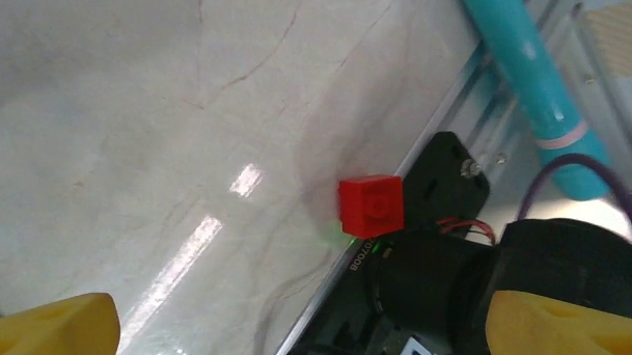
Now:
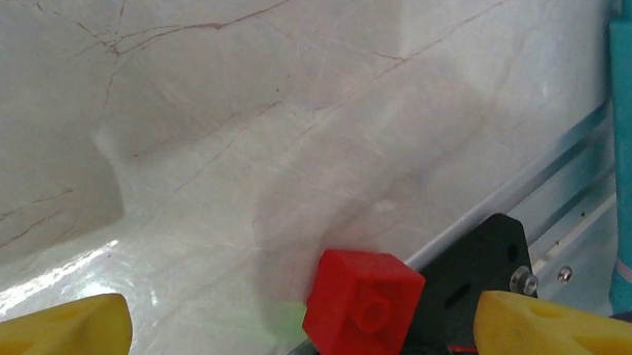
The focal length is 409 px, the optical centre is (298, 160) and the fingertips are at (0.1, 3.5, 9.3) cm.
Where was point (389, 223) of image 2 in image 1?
[372, 157]
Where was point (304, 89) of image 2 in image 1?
[296, 95]
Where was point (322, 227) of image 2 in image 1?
[333, 169]
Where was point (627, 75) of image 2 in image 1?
[482, 21]
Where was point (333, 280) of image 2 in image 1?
[350, 196]
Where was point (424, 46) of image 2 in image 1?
[353, 49]
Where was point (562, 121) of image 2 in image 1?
[457, 62]
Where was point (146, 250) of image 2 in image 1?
[243, 209]
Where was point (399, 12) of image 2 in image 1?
[332, 36]
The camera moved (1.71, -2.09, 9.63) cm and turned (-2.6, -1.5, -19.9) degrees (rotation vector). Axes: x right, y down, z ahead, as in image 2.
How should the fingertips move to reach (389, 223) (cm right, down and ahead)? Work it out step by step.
In image 1: (372, 157)
Lens distortion: small
Corrected for the turn = (372, 157) rotated by (2.6, 1.5, 19.9) degrees = (383, 166)
Parallax in y = 166 - 223 = -57 px
Pixels from centre = 166 - 160 = 6 px
Depth = (focal length · move down - pixels from centre · move ahead) / parallax = (409 · (-2.09) - 6 · 9.63) / (-57) = (-854.81 - 57.78) / (-57) = -912.59 / (-57) = 16.0 cm
Right of the camera = (x - centre x) · depth / focal length = (389 - 298) · 16.0 / 409 = 3.6 cm
Down from the camera = (y - centre y) · depth / focal length = (223 - 160) · 16.0 / 409 = 2.5 cm
From the fingertips = (right, down, depth) - fingertips = (3.6, 2.5, 16.0) - (0.1, 3.5, 9.3) = (3.5, -1.0, 6.7) cm
Between the fingers? no
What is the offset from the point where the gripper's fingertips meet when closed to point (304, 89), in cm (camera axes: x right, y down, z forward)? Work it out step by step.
In image 1: (296, 95)
Lens distortion: small
Corrected for the turn = (296, 95) rotated by (2.6, 1.5, 19.9) degrees = (332, 81)
Parallax in x = 332 - 304 = 28 px
Pixels from centre = 332 - 298 = 34 px
Depth = (focal length · move right - pixels from centre · move ahead) / parallax = (409 · 1.71 - 34 · 9.63) / 28 = (699.39 - 327.42) / 28 = 371.97 / 28 = 13.3 cm
Right of the camera = (x - centre x) · depth / focal length = (304 - 298) · 13.3 / 409 = 0.2 cm
Down from the camera = (y - centre y) · depth / focal length = (89 - 160) · 13.3 / 409 = -2.3 cm
From the fingertips = (right, down, depth) - fingertips = (0.2, -2.3, 13.3) - (0.1, 3.5, 9.3) = (0.1, -5.8, 4.0) cm
Between the fingers? no
